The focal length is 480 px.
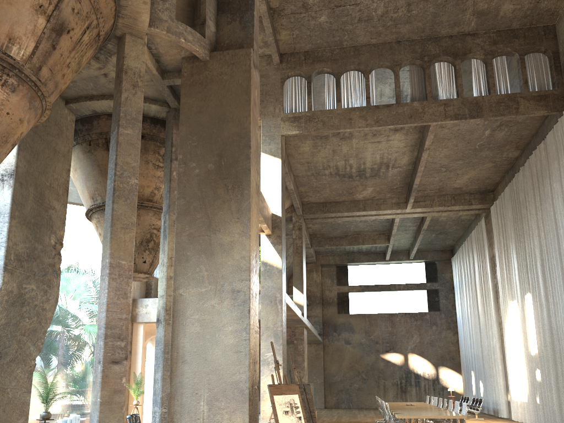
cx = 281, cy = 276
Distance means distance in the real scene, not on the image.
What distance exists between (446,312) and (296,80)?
18.6m

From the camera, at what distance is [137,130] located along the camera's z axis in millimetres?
6594

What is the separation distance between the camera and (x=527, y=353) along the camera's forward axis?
54.4ft

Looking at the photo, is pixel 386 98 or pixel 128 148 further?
pixel 386 98

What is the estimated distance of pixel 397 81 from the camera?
46.8 feet

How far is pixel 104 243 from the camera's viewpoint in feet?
20.6

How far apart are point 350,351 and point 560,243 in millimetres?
16949

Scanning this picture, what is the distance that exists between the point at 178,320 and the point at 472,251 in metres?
20.4

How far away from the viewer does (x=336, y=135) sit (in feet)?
51.4

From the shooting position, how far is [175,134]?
8.45 metres

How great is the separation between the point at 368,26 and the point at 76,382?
44.7 m

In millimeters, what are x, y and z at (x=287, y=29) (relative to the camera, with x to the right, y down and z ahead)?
(168, -7180, 14043)

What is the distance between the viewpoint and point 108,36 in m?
6.78

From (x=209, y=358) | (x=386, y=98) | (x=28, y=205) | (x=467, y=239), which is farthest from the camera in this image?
(x=467, y=239)

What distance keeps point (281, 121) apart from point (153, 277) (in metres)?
7.13

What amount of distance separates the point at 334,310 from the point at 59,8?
1014 inches

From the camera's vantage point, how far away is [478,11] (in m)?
13.4

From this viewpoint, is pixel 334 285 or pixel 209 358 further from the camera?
pixel 334 285

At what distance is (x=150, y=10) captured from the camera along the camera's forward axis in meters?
6.72

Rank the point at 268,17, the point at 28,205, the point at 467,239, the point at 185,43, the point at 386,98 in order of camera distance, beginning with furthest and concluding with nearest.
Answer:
the point at 467,239, the point at 386,98, the point at 268,17, the point at 28,205, the point at 185,43

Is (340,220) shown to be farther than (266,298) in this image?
Yes

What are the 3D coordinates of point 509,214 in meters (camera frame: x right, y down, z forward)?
(8.47, -2.32, 18.00)

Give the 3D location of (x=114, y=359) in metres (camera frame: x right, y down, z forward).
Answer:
(-2.03, 1.00, 5.87)
